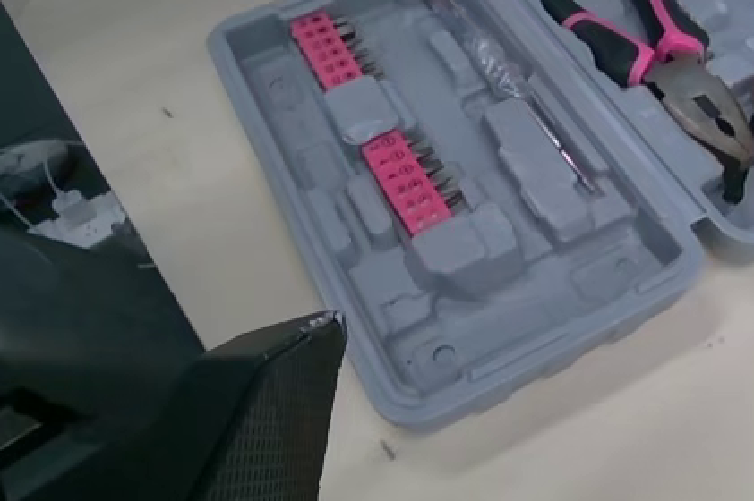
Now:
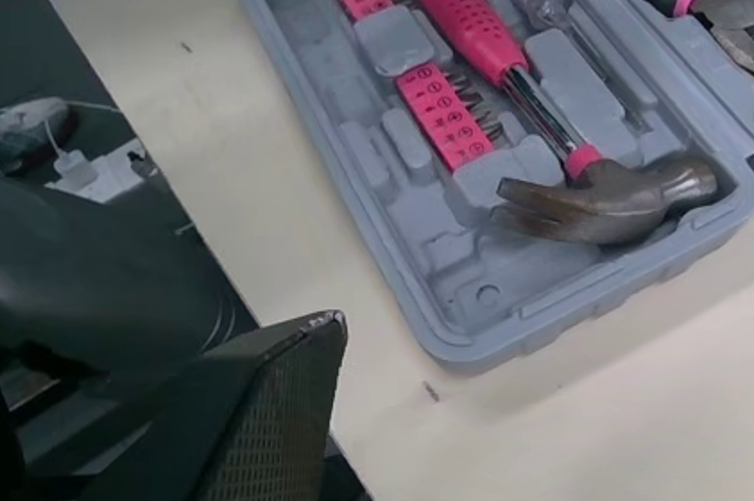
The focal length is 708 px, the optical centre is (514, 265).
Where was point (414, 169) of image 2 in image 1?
[376, 234]
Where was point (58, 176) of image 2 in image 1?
[55, 215]
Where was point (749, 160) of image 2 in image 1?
[693, 226]
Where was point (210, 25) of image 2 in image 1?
[190, 91]
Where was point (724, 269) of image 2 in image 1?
[671, 330]
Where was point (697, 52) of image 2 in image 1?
[648, 122]
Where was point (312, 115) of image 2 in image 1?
[281, 181]
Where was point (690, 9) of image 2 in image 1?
[643, 80]
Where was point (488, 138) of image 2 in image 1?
[446, 204]
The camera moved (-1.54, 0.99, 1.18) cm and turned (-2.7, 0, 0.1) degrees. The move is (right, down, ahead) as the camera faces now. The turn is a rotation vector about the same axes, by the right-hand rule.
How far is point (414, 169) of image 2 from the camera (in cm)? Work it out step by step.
Same point in image 1: (376, 234)
Lens distortion: small
With the camera's turn undone = (376, 234) rotated by (2.7, 0, -0.1) degrees = (375, 201)
Disparity in x = 375 − 414 = -39 px
Pixels from centre = 375 − 514 = -139 px
Depth = (focal length × move right − pixels from centre × move ahead) / disparity = (708 × (-1.54) − (-139) × 1.18) / (-39) = (-1090.32 − (-164.02)) / (-39) = -926.3 / (-39) = 23.8 cm
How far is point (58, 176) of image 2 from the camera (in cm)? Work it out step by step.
Same point in image 1: (55, 215)
Lens distortion: small
With the camera's turn undone = (55, 215) rotated by (2.7, 0, -0.1) degrees = (53, 182)
Disparity in y = 182 − 176 = 6 px, too small to triangulate
Estimated depth ≈ 113.7 cm
